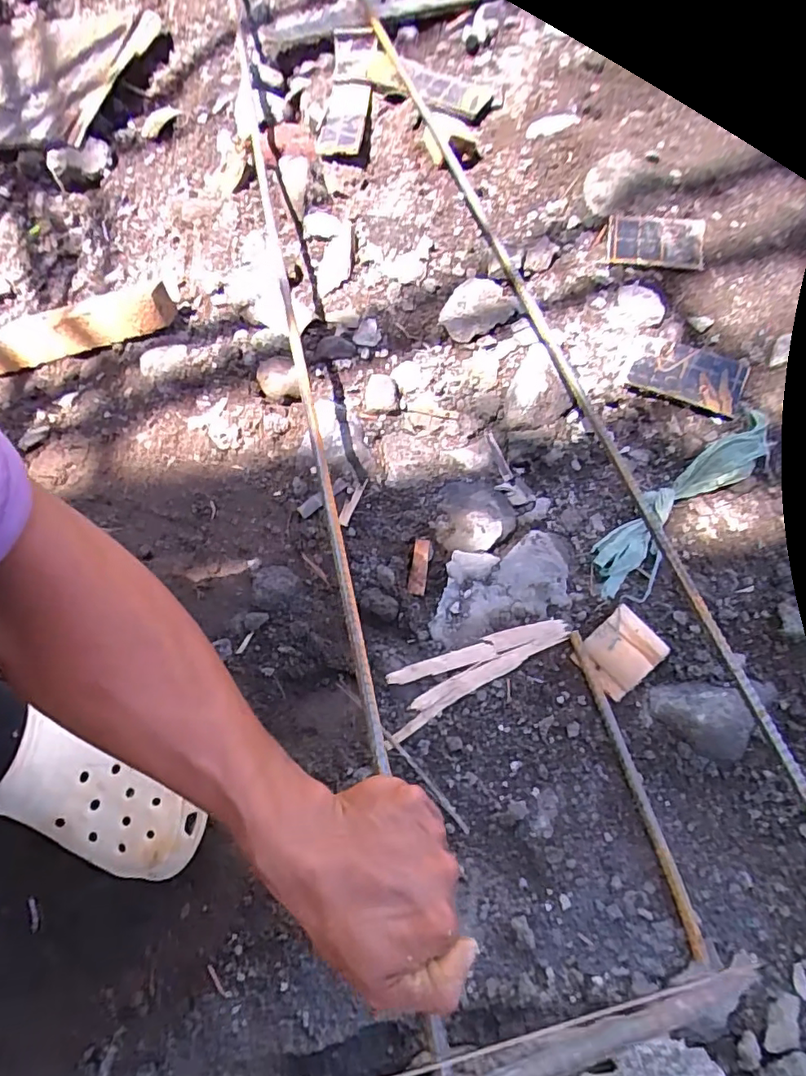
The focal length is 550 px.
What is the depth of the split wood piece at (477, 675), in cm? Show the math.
Edge pixels: (391, 737), (569, 626)
Physical span ≈ 18.8 cm
Span in the image = √((569 − 391)² + (737 − 626)²) = 210 px
Distance = focal length × physical span ÷ span in the image = 550 × 18.8 ÷ 210 = 49.2 cm
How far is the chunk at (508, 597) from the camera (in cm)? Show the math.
Edge pixels: (429, 623), (567, 585)
Physical span ≈ 13.7 cm
Span in the image = √((567 − 429)² + (623 − 585)²) = 143 px
Distance = focal length × physical span ÷ span in the image = 550 × 13.7 ÷ 143 = 52.7 cm
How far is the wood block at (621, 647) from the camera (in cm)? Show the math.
Edge pixels: (599, 686), (654, 631)
Physical span ≈ 7.0 cm
Span in the image = √((654 − 599)² + (686 − 631)²) = 78 px
Distance = focal length × physical span ÷ span in the image = 550 × 7.0 ÷ 78 = 49.4 cm
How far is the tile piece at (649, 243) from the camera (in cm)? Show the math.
Edge pixels: (606, 239), (703, 245)
Physical span ≈ 11.3 cm
Span in the image = √((703 − 606)² + (245 − 239)²) = 97 px
Distance = focal length × physical span ÷ span in the image = 550 × 11.3 ÷ 97 = 64.1 cm
